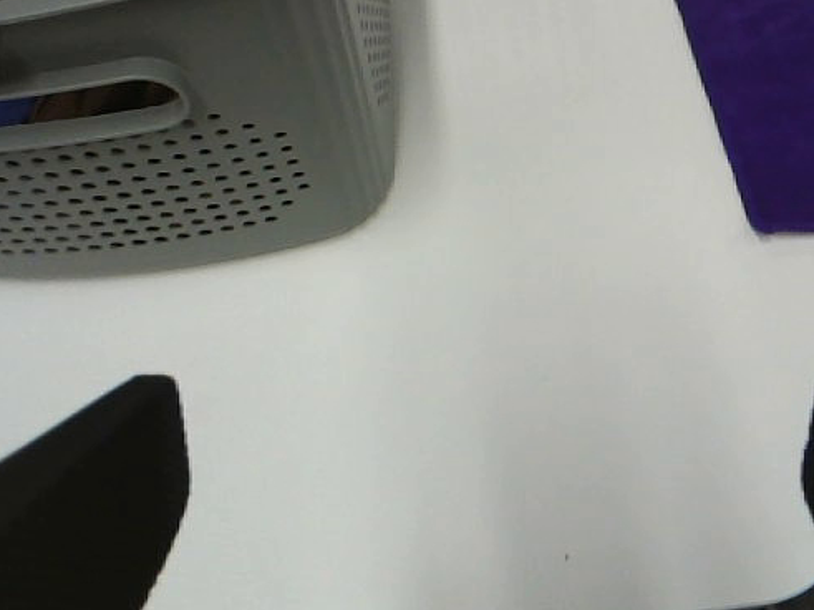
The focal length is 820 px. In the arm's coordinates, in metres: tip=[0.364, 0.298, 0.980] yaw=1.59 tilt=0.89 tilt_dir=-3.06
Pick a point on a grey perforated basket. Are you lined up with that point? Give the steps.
Grey perforated basket: pixel (169, 169)
Spot straight below the gripper: (525, 598)
Gap right in the image ≈ -0.146 m
Gap up in the image ≈ 0.155 m
Image right, in the arm's axes = (cos(yaw), sin(yaw)) = (cos(1.59), sin(1.59)) = (-0.019, 1.000)
Image up, in the arm's axes = (-sin(yaw), cos(yaw)) = (-1.000, -0.019)
Move = gap right × image right + gap up × image up = -0.146 × (-0.019, 1.000) + 0.155 × (-1.000, -0.019) = (-0.152, -0.149) m
Target = tip + move = (0.364, 0.298) + (-0.152, -0.149) = (0.212, 0.149) m
Distance to move = √((-0.152)² + (-0.149)²) = 0.213 m
Lined up (within 0.02 m)? 0.213 ≥ 0.02, so no
